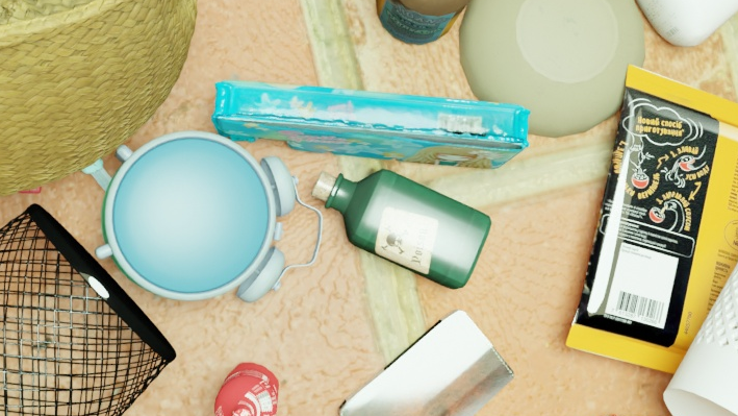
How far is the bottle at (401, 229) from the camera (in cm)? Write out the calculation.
Edge pixels: (314, 184), (478, 258)
True span ~ 13.6 cm
Apparent span = sqrt((478 - 314)**2 + (258 - 184)**2) = 180 px
Focal length ~ 960 px
Distance from the camera = focal length * true span / apparent span = 960 * 13.6 / 180 = 72.5 cm
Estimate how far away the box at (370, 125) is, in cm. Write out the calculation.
Edge pixels: (213, 109), (527, 139)
True span ~ 23.5 cm
Apparent span = sqrt((527 - 213)**2 + (139 - 109)**2) = 315 px
Distance from the camera = focal length * true span / apparent span = 960 * 23.5 / 315 = 71.6 cm
